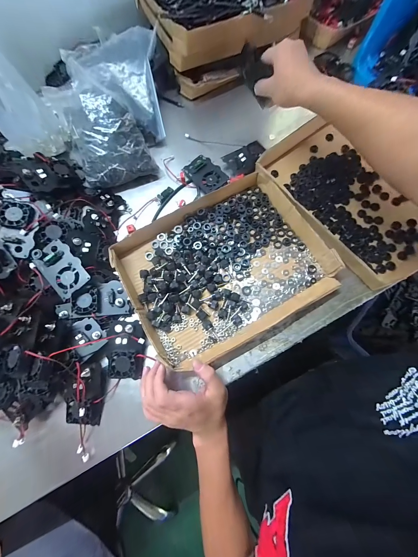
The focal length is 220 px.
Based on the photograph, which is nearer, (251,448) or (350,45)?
(251,448)

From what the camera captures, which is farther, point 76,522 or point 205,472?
point 76,522

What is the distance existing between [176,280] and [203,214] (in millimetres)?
137

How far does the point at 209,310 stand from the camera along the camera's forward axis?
373 mm

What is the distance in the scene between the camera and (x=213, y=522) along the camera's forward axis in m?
0.311

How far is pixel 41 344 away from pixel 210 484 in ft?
1.031

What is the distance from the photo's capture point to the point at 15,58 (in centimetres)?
71.1

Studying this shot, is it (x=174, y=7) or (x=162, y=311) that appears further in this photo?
(x=174, y=7)

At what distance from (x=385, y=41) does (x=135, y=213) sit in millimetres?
610

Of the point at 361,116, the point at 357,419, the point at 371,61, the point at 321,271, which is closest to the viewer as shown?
the point at 357,419

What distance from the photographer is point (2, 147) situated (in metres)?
0.434

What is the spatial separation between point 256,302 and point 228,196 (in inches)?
8.08

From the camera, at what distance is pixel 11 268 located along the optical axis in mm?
333

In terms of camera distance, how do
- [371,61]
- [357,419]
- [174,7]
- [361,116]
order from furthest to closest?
[371,61]
[174,7]
[361,116]
[357,419]

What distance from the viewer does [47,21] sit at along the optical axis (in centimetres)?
73.2

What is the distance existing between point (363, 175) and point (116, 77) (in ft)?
1.653

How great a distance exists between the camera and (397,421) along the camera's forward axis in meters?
0.213

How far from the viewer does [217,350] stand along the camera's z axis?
0.347 metres

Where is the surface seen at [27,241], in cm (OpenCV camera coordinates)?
(-28.9, -6.0, 35.1)

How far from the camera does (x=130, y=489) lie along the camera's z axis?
2.677 ft

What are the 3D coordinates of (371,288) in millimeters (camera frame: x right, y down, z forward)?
(267, 17, 362)

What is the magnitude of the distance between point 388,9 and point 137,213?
0.601 meters

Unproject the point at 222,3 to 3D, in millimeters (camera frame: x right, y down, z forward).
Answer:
(25, -523, 420)
